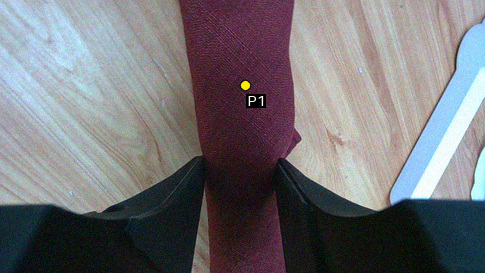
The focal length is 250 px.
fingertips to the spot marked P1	5.0 centimeters
